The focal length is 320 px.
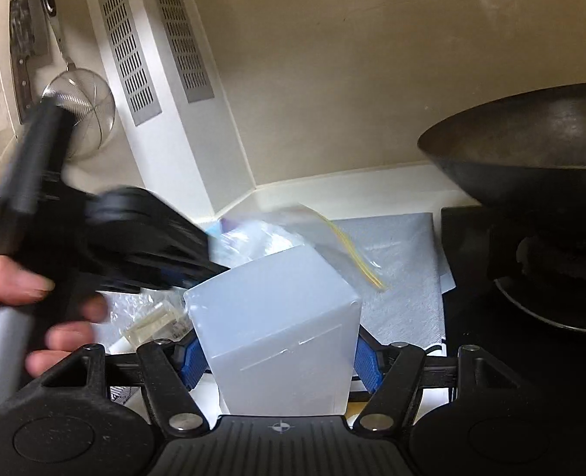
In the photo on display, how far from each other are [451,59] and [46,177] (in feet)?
1.789

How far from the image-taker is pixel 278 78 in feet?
1.790

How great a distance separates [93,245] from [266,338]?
122mm

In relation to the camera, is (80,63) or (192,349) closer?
(192,349)

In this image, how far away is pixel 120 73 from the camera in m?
0.495

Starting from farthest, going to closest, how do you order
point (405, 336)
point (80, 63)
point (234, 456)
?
point (80, 63)
point (405, 336)
point (234, 456)

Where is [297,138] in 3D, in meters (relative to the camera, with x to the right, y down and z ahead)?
(0.009, -0.186, 0.588)

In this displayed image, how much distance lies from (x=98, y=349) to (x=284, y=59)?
1.875 ft

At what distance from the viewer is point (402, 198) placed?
53.1cm

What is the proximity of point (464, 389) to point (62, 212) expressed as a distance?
18.0cm

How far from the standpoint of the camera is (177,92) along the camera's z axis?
0.494m

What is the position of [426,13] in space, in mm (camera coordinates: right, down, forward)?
(217, -366, 399)

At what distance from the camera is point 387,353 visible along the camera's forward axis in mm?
98

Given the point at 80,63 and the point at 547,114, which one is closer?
the point at 547,114

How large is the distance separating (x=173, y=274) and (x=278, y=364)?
0.399ft

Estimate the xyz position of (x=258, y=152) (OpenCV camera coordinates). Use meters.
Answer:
(-0.068, -0.170, 0.630)

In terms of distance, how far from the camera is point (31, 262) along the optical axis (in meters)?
0.126

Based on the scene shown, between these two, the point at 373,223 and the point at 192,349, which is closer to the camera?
the point at 192,349

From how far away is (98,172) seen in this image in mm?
501

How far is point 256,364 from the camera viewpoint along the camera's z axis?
99mm

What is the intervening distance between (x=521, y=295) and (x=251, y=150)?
54.3cm

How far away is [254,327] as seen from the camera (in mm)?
100

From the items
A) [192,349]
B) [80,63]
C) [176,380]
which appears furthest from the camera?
[80,63]
